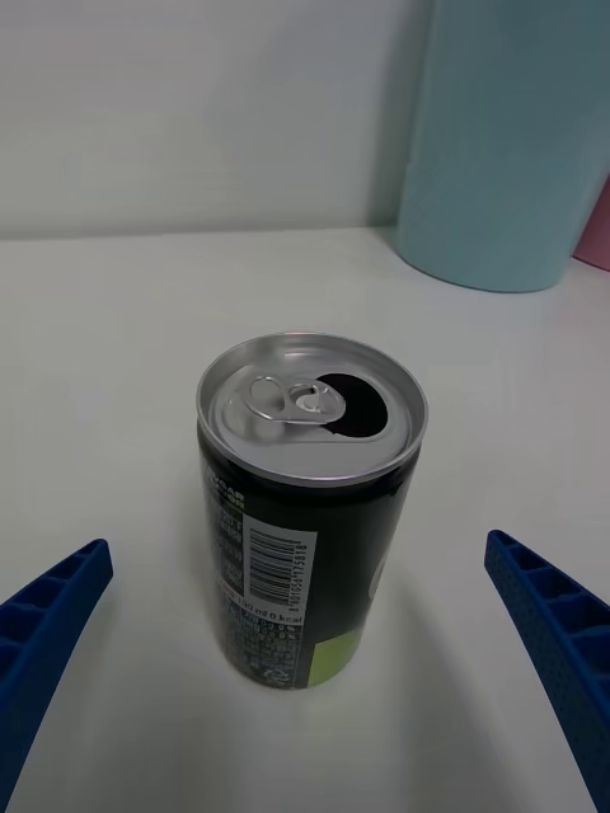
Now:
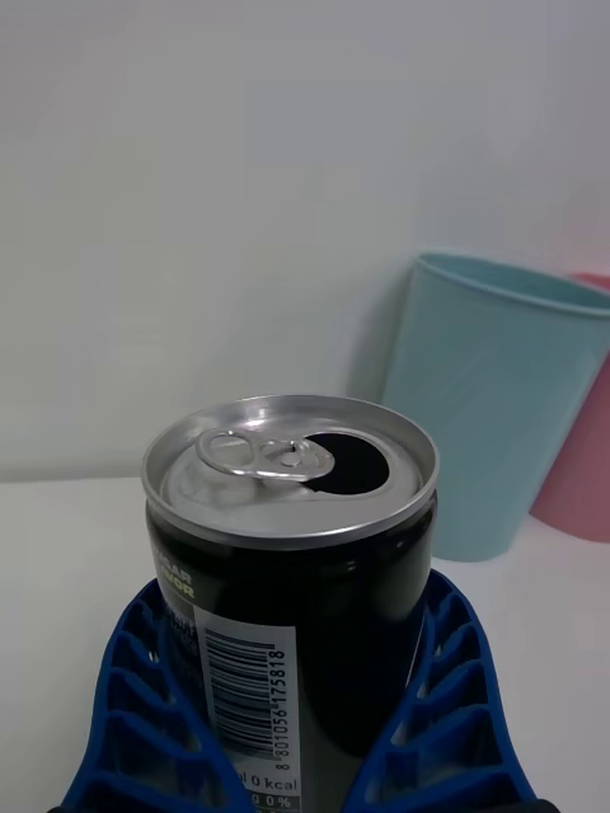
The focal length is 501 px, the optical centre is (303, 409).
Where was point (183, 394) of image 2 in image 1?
[202, 130]
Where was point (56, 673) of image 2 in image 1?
[94, 352]
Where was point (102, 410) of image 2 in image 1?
[122, 153]
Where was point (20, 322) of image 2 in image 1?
[19, 37]
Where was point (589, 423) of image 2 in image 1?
out of view
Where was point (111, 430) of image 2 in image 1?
[134, 176]
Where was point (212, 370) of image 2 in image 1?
[230, 98]
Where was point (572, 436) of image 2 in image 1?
out of view
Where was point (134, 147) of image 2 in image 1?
out of view
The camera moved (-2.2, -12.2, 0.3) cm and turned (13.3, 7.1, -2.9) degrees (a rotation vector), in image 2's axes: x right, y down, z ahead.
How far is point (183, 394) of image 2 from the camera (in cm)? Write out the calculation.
Match in image 1: (202, 130)
Lens distortion: small
Corrected for the turn = (202, 130) rotated by (-13.3, -7.1, 2.9) degrees = (159, 256)
Disparity in y = 256 − 394 = -138 px
Pixels from centre = 256 − 409 = -153 px
Depth = (focal length × move down − pixels from centre × move ahead) / disparity = (501 × (-12.2) − (-153) × 0.3) / (-138) = (-6112.2 − (-45.9)) / (-138) = -6066.3 / (-138) = 44.0 cm
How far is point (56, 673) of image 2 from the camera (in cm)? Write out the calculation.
Match in image 1: (94, 352)
Lens distortion: small
Corrected for the turn = (94, 352) rotated by (-13.3, -7.1, 2.9) degrees = (17, 456)
Disparity in y = 456 − 673 = -217 px
Pixels from centre = 456 − 409 = 47 px
Depth = (focal length × move down − pixels from centre × move ahead) / disparity = (501 × (-12.2) − 47 × 0.3) / (-217) = (-6112.2 − 14.1) / (-217) = -6126.3 / (-217) = 28.2 cm
